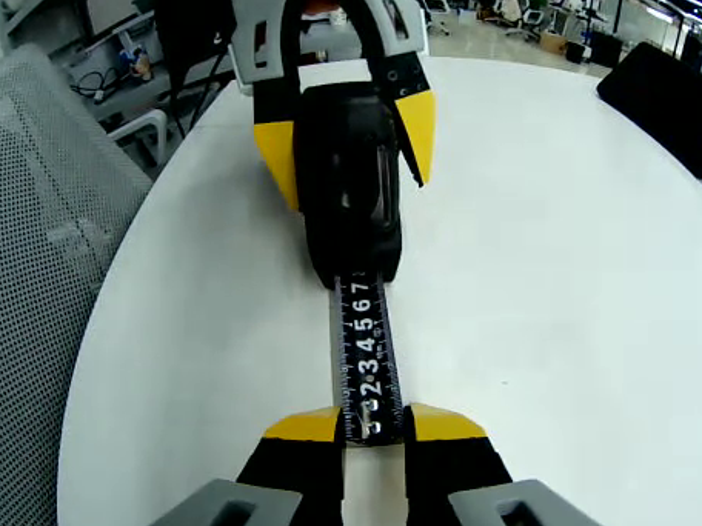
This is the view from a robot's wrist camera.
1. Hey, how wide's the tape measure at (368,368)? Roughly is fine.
Approx. 23 mm.
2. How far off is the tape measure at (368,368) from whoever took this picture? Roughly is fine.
Approx. 127 mm.
